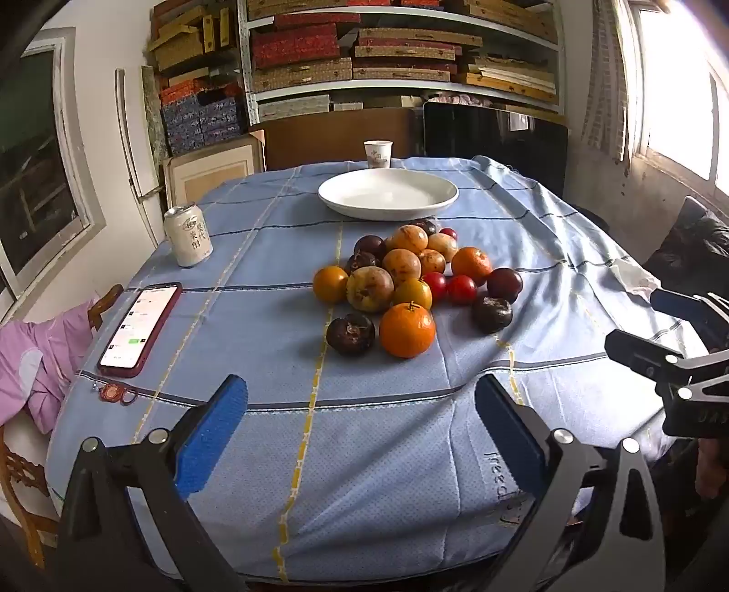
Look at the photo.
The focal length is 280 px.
Imagine someone sliding the phone over to the white plate at pixel (370, 194). Right or left, in the image? right
which way does the big orange at pixel (406, 325) need to move to get to the phone? left or right? left
which way does the wrinkled dark fruit at pixel (350, 336) need to move to get to the phone? left or right? left
